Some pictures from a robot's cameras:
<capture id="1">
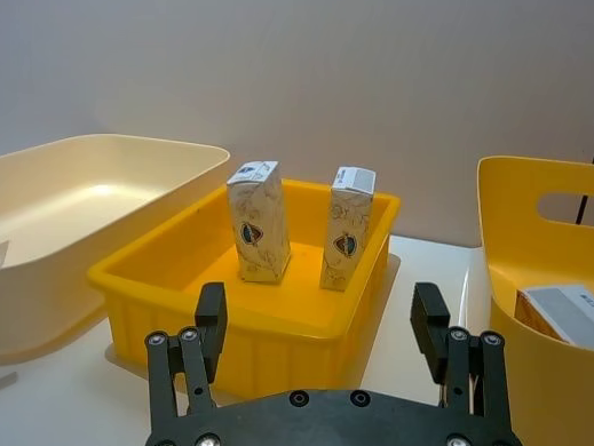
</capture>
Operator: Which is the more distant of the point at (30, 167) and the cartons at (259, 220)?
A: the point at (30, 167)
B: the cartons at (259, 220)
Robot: A
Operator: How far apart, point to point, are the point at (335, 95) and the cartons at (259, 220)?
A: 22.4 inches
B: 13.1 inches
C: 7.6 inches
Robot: C
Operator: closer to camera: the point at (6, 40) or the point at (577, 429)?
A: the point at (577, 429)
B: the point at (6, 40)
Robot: A
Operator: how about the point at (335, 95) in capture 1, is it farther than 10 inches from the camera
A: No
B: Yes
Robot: B
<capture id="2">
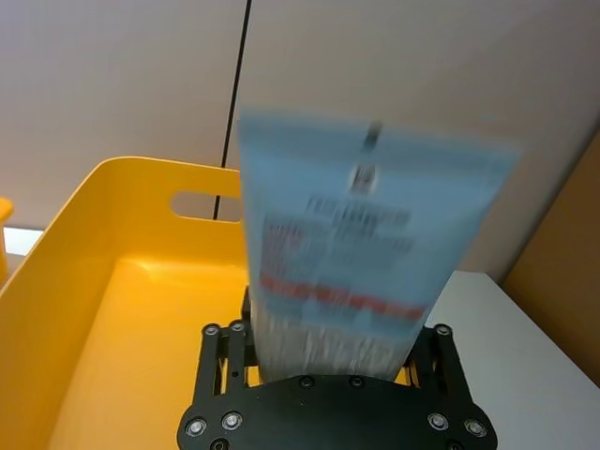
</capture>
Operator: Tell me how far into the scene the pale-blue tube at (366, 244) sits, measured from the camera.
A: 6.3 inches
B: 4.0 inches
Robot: B
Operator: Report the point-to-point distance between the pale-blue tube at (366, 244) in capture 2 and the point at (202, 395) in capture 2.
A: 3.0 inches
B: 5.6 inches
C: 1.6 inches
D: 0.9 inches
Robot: A
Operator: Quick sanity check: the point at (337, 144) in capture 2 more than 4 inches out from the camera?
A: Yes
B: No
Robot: B
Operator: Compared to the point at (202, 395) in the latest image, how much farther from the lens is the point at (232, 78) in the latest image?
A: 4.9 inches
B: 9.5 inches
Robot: B
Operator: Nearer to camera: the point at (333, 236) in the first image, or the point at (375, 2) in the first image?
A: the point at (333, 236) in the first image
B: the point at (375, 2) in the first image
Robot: A
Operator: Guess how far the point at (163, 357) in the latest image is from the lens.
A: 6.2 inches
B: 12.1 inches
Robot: B
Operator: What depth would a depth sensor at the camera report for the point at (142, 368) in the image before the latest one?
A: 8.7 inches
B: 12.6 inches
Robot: B
